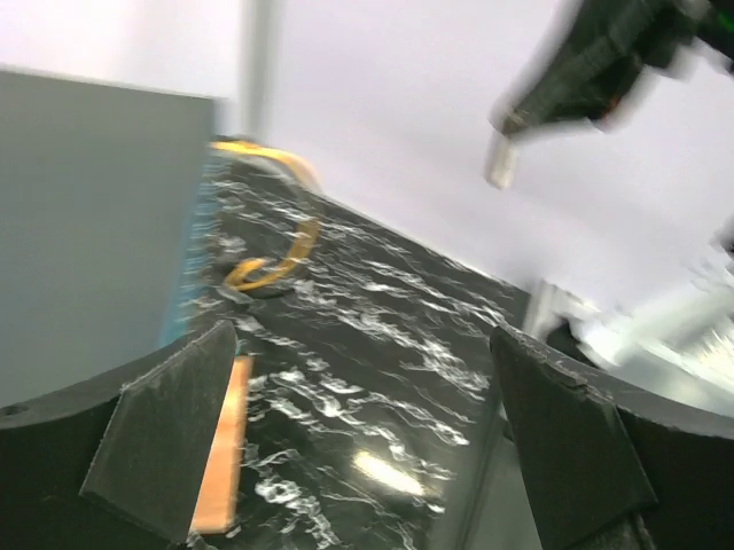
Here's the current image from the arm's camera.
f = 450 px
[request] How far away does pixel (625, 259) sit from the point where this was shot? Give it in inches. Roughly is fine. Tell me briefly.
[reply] The camera is separated from pixel (625, 259) by 33in.
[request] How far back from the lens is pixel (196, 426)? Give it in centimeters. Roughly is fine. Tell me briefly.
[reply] Measured from the camera, pixel (196, 426) is 12cm away.
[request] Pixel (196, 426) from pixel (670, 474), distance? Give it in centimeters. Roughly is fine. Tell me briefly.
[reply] The Euclidean distance from pixel (196, 426) to pixel (670, 474) measures 10cm.
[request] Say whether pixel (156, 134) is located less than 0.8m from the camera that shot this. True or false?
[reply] true
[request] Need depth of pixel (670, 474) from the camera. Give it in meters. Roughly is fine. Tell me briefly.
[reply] The estimated depth of pixel (670, 474) from the camera is 0.06m.
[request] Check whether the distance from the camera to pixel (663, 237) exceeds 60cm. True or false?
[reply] true
